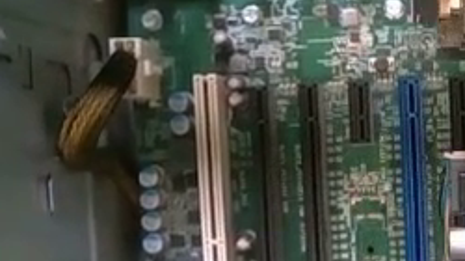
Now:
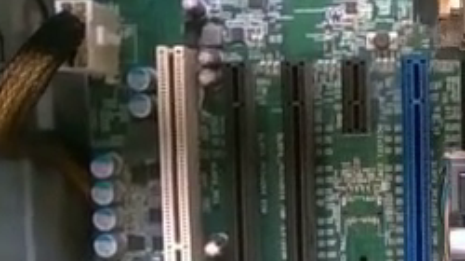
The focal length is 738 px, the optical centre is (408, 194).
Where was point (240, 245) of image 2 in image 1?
[267, 240]
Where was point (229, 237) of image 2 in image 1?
[257, 234]
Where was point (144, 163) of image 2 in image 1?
[182, 173]
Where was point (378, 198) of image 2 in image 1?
[382, 197]
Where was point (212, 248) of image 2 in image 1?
[243, 243]
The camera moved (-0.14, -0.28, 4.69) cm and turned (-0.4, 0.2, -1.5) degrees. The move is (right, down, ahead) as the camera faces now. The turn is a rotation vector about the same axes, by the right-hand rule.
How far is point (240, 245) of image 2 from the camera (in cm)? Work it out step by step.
Match in image 1: (267, 240)
Lens distortion: small
Without the rotation = (267, 240) rotated by (0.4, -0.2, 1.5) degrees = (263, 231)
Shift in x = 263 - 240 = 23 px
Pixels from centre = 263 - 408 = -145 px
Depth = (focal length * move right - pixels from centre * move ahead) / shift = (738 * (-0.14) - (-145) * 4.69) / 23 = (-103.32 - (-680.05)) / 23 = 576.73 / 23 = 25.1 cm
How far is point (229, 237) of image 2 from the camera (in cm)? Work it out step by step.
Match in image 1: (257, 234)
Lens distortion: small
Without the rotation = (257, 234) rotated by (0.4, -0.2, 1.5) degrees = (253, 225)
Shift in x = 253 - 229 = 24 px
Pixels from centre = 253 - 408 = -155 px
Depth = (focal length * move right - pixels from centre * move ahead) / shift = (738 * (-0.14) - (-155) * 4.69) / 24 = (-103.32 - (-726.95)) / 24 = 623.63 / 24 = 26.0 cm
